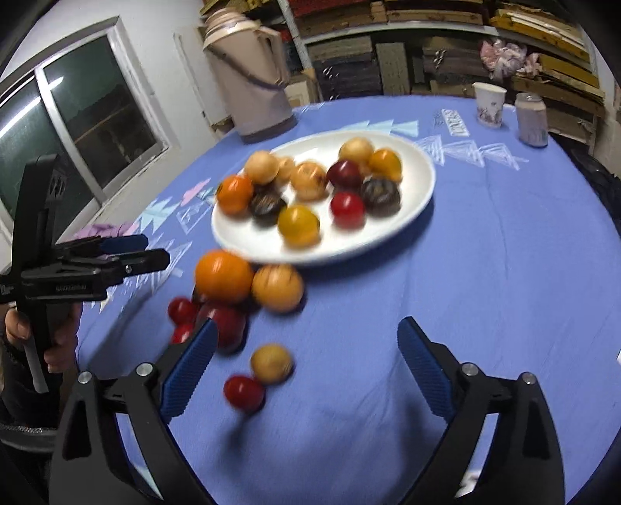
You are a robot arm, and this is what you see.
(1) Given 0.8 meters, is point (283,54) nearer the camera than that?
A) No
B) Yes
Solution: B
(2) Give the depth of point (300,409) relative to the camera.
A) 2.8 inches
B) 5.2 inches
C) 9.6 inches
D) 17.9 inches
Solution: B
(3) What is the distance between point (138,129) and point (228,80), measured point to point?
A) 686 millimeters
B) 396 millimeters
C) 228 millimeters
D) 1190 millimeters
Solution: D
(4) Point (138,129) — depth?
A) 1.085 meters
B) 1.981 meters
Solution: A
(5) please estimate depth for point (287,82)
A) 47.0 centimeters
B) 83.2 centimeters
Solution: A
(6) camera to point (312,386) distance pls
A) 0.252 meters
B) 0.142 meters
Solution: B
